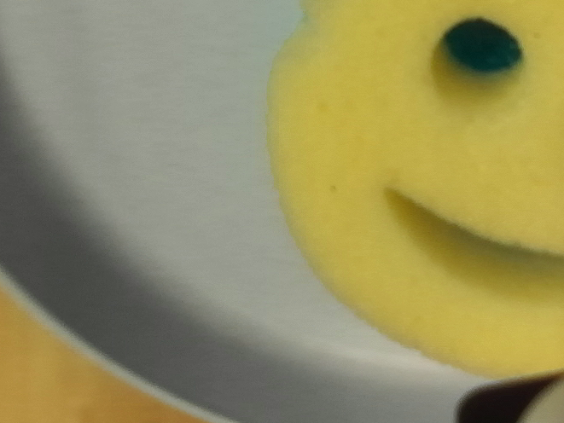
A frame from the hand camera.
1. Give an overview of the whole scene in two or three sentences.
A yellow, round sponge-like item with a smiling mouth and a dark eye hole lies in a shallow grey metal dish. The dish sits on a light brown surface, and part of a dark and pale object, probably the gripper, shows at the bottom right edge.
2. From where this photo was taken, how far away is the grey plate near <99, 81>, in inches? Reply in plain English.
The camera sees the grey plate near <99, 81> at a depth of 7.7 inches.
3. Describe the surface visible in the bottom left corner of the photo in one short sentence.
It is a light yellowish-brown surface that looks like wood.
4. How far away from the viewer does pixel <158, 360> sit, in inches? Reply in plain English.
Looking through the camera, pixel <158, 360> is about 8.5 inches away.
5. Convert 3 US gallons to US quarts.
3 US gallons is 12 US quarts.
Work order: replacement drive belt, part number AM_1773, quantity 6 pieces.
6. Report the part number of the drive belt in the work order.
The drive belt's part number is AM_1773.
7. At what distance from the camera does pixel <362, 16> appear, in inches? Reply in plain English.
The scene depth at pixel <362, 16> is 5.9 inches.
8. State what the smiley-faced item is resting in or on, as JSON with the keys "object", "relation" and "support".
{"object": "yellow smiley-faced sponge", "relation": "in", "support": "round silver-grey metal dish"}
9. How far is the grey plate near <99, 81> to pixel <109, 379>, in inches? Reply in plain English.
The grey plate near <99, 81> and pixel <109, 379> are 3.5 inches apart.
